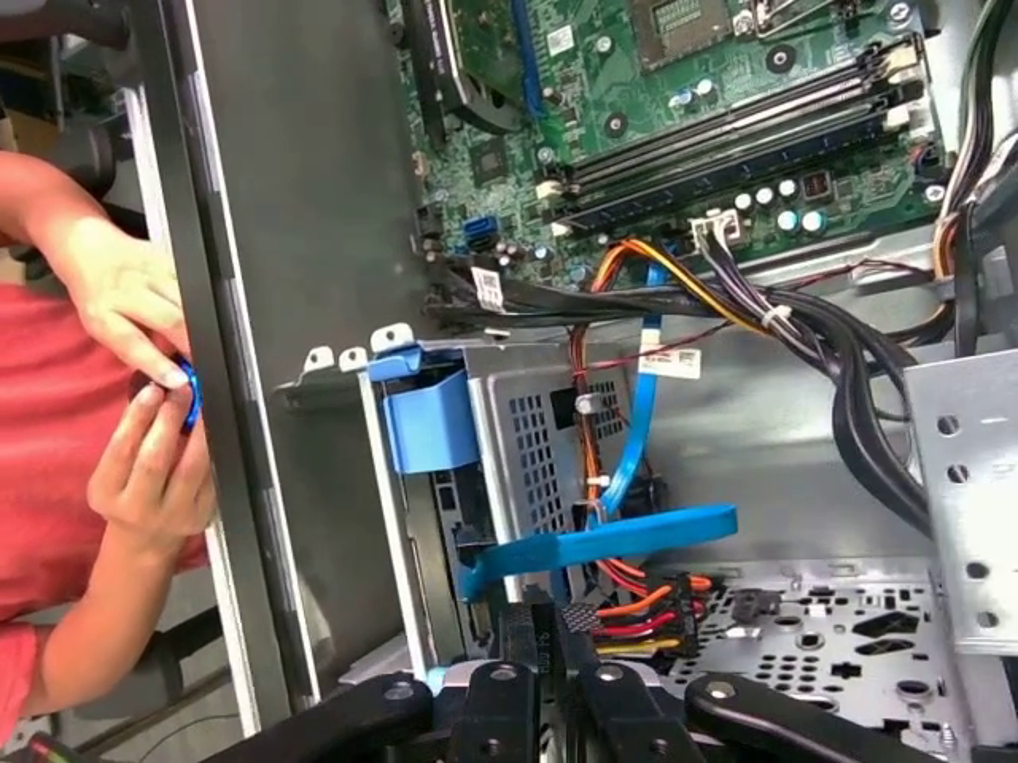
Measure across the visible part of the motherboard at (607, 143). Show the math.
Real span ≈ 25.5 cm
Endpoints: (414, 143), (939, 143)
Span in the image = 939 - 414 = 525 px
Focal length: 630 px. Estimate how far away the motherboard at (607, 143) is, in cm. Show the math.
Distance = focal length × real span / span in the image = 630 × 25.5 / 525 = 30.6 cm
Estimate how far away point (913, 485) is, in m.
0.164
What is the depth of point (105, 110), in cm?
182.0
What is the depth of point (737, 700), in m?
0.101
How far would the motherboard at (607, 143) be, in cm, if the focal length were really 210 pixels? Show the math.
Distance = focal length × real span / span in the image = 210 × 25.5 / 525 = 10.2 cm
